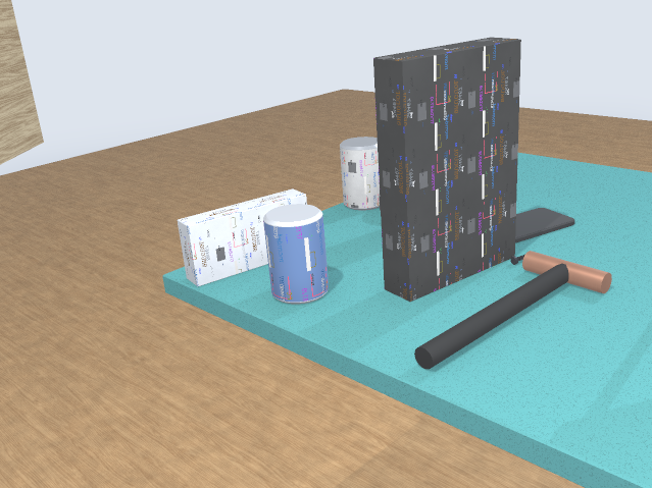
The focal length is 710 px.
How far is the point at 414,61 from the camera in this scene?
0.778m

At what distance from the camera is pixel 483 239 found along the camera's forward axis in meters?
0.928

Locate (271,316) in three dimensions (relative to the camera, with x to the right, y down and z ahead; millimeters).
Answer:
(-66, 88, 872)

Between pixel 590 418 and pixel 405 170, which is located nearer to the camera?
pixel 590 418

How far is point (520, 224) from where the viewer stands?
1067 millimetres

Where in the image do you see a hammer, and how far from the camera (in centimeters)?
[512,304], 80.8 centimeters

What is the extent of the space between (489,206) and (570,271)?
0.131 metres

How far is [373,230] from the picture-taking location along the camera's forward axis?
1111 mm

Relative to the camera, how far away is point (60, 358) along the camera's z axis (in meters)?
2.591

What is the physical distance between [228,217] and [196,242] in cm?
5.5

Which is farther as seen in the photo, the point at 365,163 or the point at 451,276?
the point at 365,163

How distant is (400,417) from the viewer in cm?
210.8

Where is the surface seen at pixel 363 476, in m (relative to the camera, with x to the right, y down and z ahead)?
(0.100, 0.614, 1.884)

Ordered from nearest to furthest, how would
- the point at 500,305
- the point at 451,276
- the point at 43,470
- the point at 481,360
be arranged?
the point at 481,360, the point at 500,305, the point at 451,276, the point at 43,470

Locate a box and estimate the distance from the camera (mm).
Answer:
(447, 161), 850 mm

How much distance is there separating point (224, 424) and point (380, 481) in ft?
1.747

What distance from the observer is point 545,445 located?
0.615m

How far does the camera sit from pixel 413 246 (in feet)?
2.804

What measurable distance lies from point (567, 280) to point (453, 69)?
0.976 ft

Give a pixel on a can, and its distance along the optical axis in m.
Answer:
[296,253], 0.866 m
